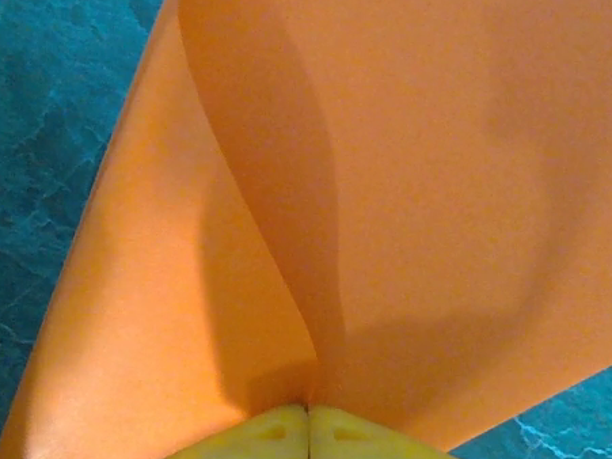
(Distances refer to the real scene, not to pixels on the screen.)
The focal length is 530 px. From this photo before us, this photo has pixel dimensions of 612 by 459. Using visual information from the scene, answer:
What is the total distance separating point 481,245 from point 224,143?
5.1 cm

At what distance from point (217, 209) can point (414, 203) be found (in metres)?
0.04

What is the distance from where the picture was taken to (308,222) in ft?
0.32

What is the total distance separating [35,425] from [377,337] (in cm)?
6.2

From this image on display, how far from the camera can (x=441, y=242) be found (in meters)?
0.10

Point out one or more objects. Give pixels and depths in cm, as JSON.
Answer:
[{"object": "orange paper", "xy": [417, 156], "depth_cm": 9.7}]

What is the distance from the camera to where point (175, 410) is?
93mm

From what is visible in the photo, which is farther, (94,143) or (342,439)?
(94,143)

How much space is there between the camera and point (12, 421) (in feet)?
0.31

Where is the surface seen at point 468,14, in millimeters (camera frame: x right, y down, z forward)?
(31, -40, 99)

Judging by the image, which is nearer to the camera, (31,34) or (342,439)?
(342,439)

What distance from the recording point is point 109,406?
0.09 meters

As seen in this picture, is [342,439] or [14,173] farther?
[14,173]

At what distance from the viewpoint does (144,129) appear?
0.10 m

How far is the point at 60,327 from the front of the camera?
9.5cm

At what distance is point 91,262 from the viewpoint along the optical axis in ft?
0.32

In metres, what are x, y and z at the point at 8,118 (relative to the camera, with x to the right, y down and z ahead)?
(-0.057, -0.021, 0.102)
